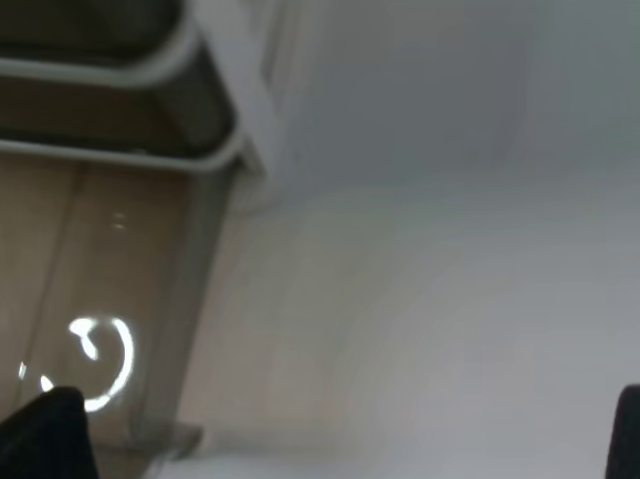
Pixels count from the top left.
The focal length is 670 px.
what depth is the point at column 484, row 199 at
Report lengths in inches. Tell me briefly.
Maybe 14.9 inches.

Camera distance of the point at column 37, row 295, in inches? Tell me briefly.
It's about 14.5 inches away.

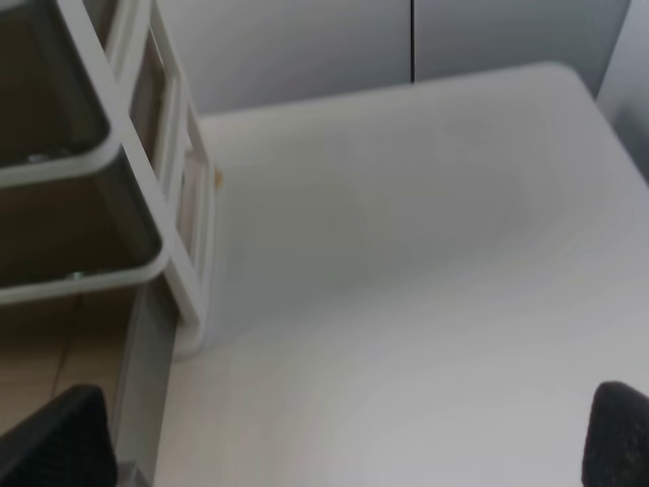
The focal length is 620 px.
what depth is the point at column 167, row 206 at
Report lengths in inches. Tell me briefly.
Maybe 16.3 inches.

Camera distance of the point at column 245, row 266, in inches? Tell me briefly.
It's about 20.0 inches away.

